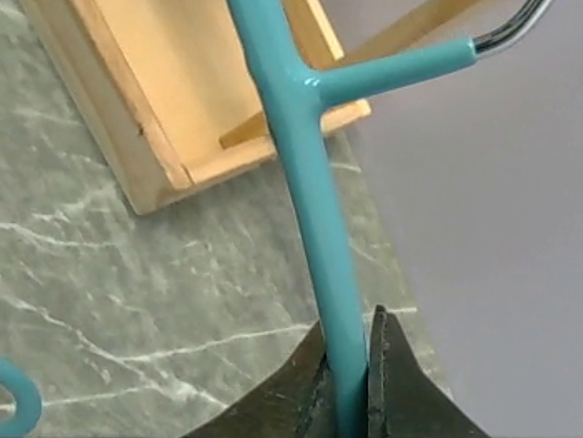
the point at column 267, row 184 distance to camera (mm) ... 564
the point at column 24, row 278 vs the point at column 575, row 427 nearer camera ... point at column 24, row 278
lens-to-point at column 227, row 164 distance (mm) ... 471
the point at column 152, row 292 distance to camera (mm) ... 465
